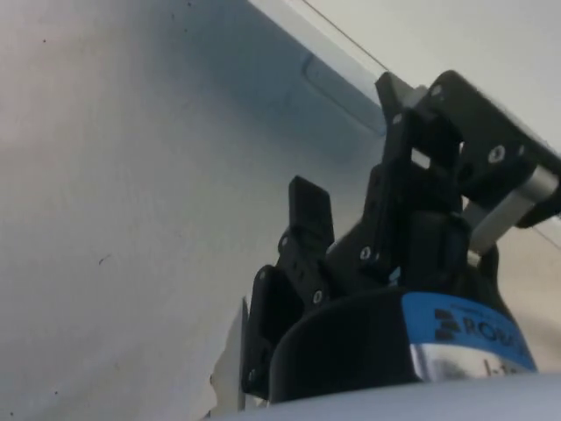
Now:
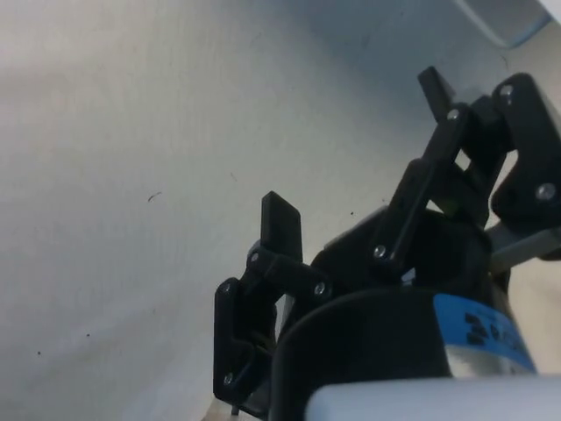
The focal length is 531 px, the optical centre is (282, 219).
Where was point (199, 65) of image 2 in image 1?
[134, 136]
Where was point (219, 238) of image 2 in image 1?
[171, 292]
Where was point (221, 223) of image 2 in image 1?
[171, 278]
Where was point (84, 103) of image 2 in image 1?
[29, 180]
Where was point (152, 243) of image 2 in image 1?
[108, 302]
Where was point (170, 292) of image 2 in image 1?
[129, 346]
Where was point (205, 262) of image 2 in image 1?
[160, 316]
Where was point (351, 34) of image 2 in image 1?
[272, 97]
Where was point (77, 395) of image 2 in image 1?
out of view
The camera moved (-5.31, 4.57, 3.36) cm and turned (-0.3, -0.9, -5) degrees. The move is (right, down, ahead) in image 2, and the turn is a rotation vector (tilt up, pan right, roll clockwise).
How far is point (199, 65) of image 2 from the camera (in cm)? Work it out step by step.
In image 1: (134, 136)
Lens distortion: small
Without the rotation = (134, 136) rotated by (0.3, 0.9, 5) degrees = (151, 121)
Parallax in y = 121 - 65 = 56 px
Pixels from centre = 121 - 219 = -98 px
Depth = (focal length * move down - pixels from centre * move ahead) / parallax = (531 * 4.57 - (-98) * 3.36) / 56 = (2426.67 - (-329.28)) / 56 = 2755.95 / 56 = 49.2 cm
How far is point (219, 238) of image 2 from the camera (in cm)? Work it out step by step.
In image 1: (171, 292)
Lens distortion: small
Without the rotation = (171, 292) rotated by (0.3, 0.9, 5) degrees = (174, 279)
Parallax in x = 174 - 219 = -45 px
Pixels from centre = 174 - 282 = -108 px
Depth = (focal length * move right - pixels from centre * move ahead) / parallax = (531 * (-5.31) - (-108) * 3.36) / (-45) = (-2819.61 - (-362.88)) / (-45) = -2456.73 / (-45) = 54.6 cm
